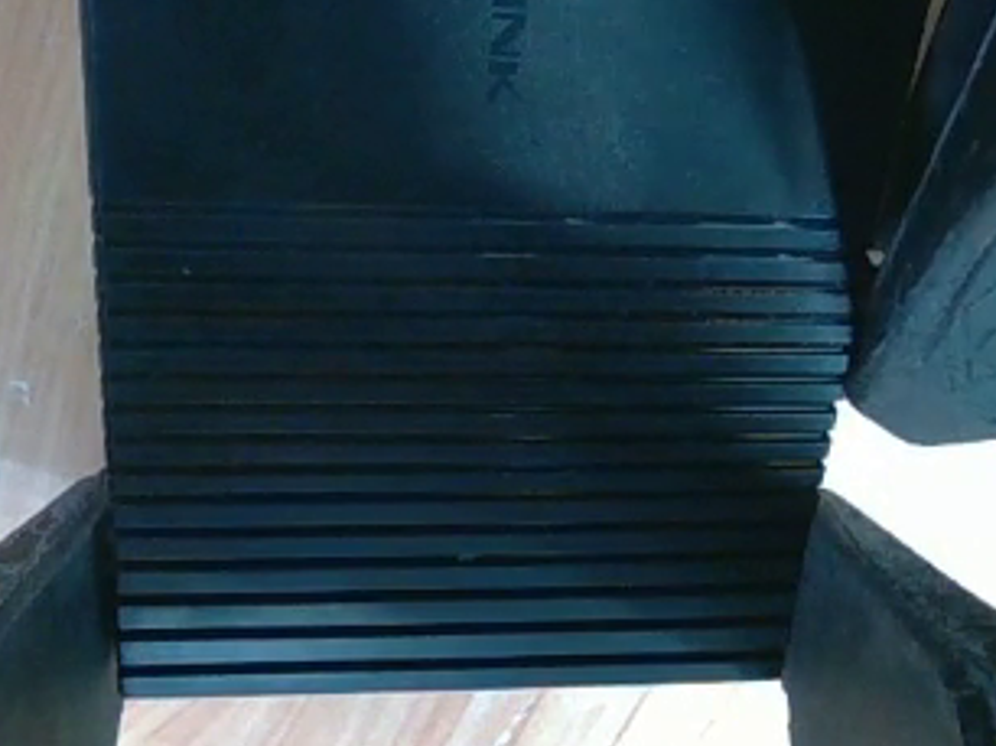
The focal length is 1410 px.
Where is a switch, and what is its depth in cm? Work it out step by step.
Position in the image: (473, 37)
Opposite edges: (89, 123), (890, 123)
Span in the image = 890 − 89 = 801 px
Actual span ≈ 6.3 cm
Depth = focal length × actual span / span in the image = 1410 × 6.3 / 801 = 11.1 cm
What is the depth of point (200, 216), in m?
0.11
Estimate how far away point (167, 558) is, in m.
0.12
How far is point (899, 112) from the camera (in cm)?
11.3
